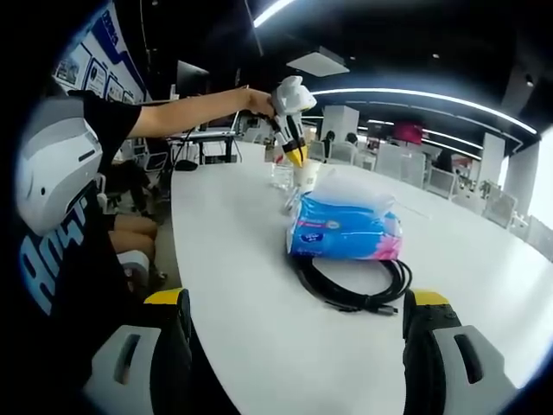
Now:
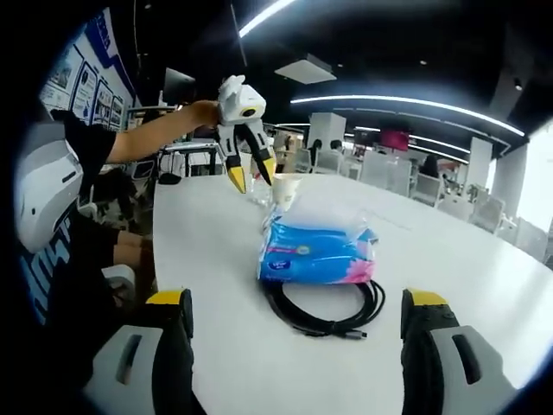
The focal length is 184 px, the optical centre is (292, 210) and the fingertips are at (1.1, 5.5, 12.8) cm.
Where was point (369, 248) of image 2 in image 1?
[396, 225]
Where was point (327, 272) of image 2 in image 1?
[355, 248]
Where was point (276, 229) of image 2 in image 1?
[306, 204]
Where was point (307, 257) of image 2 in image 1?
[337, 231]
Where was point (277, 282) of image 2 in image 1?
[308, 256]
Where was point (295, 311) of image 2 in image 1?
[326, 285]
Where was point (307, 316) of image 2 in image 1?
[339, 289]
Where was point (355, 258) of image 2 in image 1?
[385, 234]
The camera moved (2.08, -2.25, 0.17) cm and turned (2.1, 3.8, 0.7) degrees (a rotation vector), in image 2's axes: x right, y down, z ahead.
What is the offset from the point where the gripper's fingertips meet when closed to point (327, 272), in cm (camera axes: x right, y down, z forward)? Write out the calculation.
Match in image 1: (355, 248)
Lens distortion: too large to triangulate
Depth by eye ≈ 19.6 cm
Right of the camera ≈ 3.9 cm
Down from the camera ≈ 7.0 cm
Offset = (right, down, depth) − fingertips = (3.9, 7.0, 19.6) − (1.1, 5.5, 12.8) = (2.8, 1.5, 6.8) cm
Between the fingers? no
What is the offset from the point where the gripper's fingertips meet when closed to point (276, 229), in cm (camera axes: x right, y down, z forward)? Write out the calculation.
Match in image 1: (306, 204)
Lens distortion: small
Without the rotation = (306, 204) rotated by (-2.1, -3.8, -0.7) degrees = (294, 211)
Disparity in x = 294 − 276 = 18 px
Pixels from centre = 294 − 292 = 2 px
Depth = (focal length × move right − pixels from centre × move ahead) / disparity = (184 × 2.08 − 2 × 0.17) / 18 = (382.72 − 0.34) / 18 = 382.38 / 18 = 21.2 cm
Right of the camera = (x − centre x) × depth / focal length = (276 − 292) × 21.2 / 184 = -1.8 cm
Down from the camera = (y − centre y) × depth / focal length = (229 − 210) × 21.2 / 184 = 2.2 cm
Offset = (right, down, depth) − fingertips = (-1.8, 2.2, 21.2) − (1.1, 5.5, 12.8) = (-2.9, -3.3, 8.4) cm
Between the fingers? no
